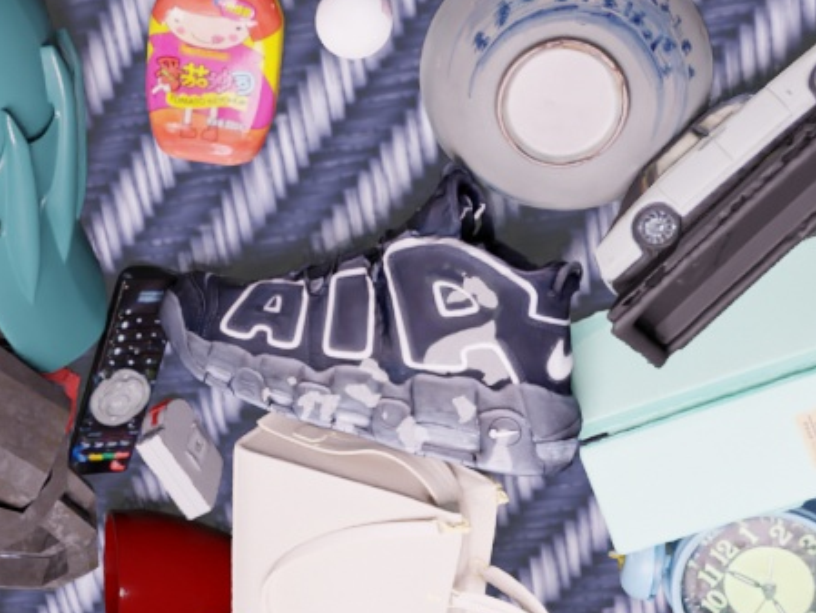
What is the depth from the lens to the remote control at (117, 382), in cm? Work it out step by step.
Opposite edges: (161, 266), (88, 477)
True size parallel to the image plane ≈ 13.5 cm
Apparent size = √((161 - 88)² + (477 - 266)²) = 223 px
Focal length ≈ 1670 px
Distance = focal length × true size / apparent size = 1670 × 13.5 / 223 = 101.1 cm
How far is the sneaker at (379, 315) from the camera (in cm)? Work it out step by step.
Opposite edges: (164, 301), (581, 424)
True size parallel to the image plane ≈ 23.7 cm
Apparent size = √((581 - 164)² + (424 - 301)²) = 435 px
Distance = focal length × true size / apparent size = 1670 × 23.7 / 435 = 91.0 cm
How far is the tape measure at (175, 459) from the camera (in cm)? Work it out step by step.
Opposite edges: (151, 407), (212, 509)
True size parallel to the image plane ≈ 7.1 cm
Apparent size = √((212 - 151)² + (509 - 407)²) = 119 px
Distance = focal length × true size / apparent size = 1670 × 7.1 / 119 = 99.6 cm
